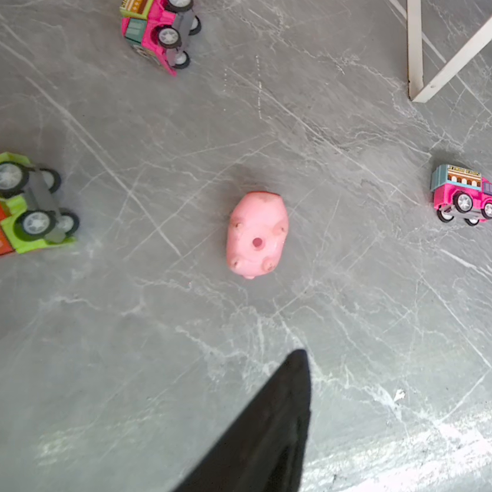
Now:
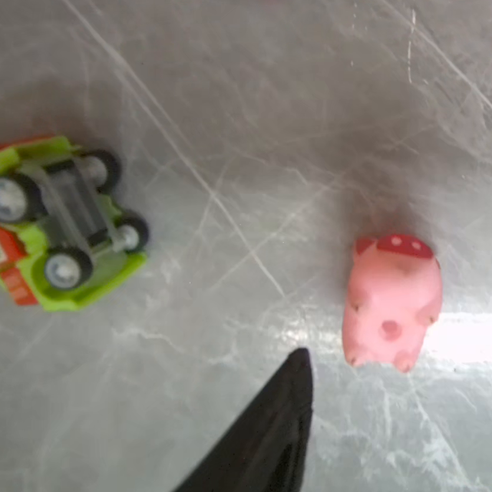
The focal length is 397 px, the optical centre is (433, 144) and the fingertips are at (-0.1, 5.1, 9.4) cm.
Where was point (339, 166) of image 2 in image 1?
[218, 168]
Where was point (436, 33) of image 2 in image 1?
[274, 92]
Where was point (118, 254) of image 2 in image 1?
[61, 230]
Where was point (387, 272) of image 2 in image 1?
[254, 203]
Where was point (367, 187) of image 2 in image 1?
[238, 179]
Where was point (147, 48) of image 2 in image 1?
[87, 106]
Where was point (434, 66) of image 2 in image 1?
[274, 109]
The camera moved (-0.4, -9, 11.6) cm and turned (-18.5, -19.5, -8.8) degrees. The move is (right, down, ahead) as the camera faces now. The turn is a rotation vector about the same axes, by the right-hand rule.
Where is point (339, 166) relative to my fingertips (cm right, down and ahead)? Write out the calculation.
Same point in image 1: (218, 168)
Lens distortion: small
Without the rotation = (218, 168) rotated by (18.5, 19.5, 8.8) degrees = (374, 20)
Shift in y = 20 - 166 = -146 px
Pixels from centre = 20 - 144 = -124 px
Depth = (focal length * move down - pixels from centre * move ahead) / shift = (397 * (-9) - (-124) * 11.6) / (-146) = (-3573 - (-1438.4)) / (-146) = -2134.6 / (-146) = 14.6 cm
Right of the camera = (x - centre x) * depth / focal length = (339 - 433) * 14.6 / 397 = -3.5 cm
Down from the camera = (y - centre y) * depth / focal length = (166 - 144) * 14.6 / 397 = 0.8 cm
Offset = (right, down, depth) - fingertips = (-3.5, 0.8, 14.6) - (-0.1, 5.1, 9.4) = (-3.4, -4.3, 5.2) cm
Between the fingers? no
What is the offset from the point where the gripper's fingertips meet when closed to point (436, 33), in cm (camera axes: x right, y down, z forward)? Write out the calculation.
Same point in image 1: (274, 92)
Lens distortion: small
Without the rotation = (274, 92) rotated by (18.5, 19.5, 8.8) degrees = (429, -56)
Shift in y = -56 - 33 = -89 px
Pixels from centre = -56 - 144 = -200 px
Depth = (focal length * move down - pixels from centre * move ahead) / shift = (397 * (-9) - (-200) * 11.6) / (-89) = (-3573 - (-2320)) / (-89) = -1253 / (-89) = 14.1 cm
Right of the camera ~ 0.1 cm
Down from the camera ~ -3.7 cm
Offset = (right, down, depth) - fingertips = (0.1, -3.7, 14.1) - (-0.1, 5.1, 9.4) = (0.2, -8.8, 4.7) cm
Between the fingers? no
